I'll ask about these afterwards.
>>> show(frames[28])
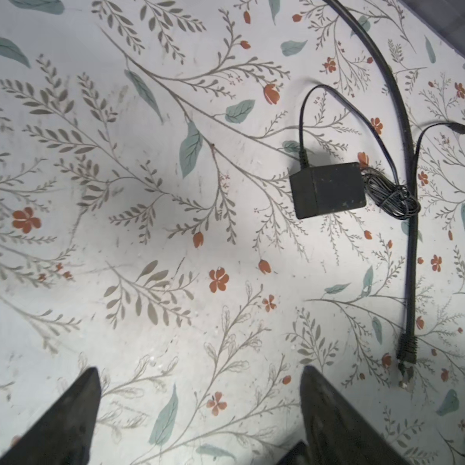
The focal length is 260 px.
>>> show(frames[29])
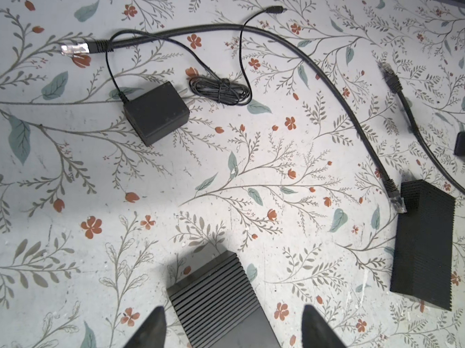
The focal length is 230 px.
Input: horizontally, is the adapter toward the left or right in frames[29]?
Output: left
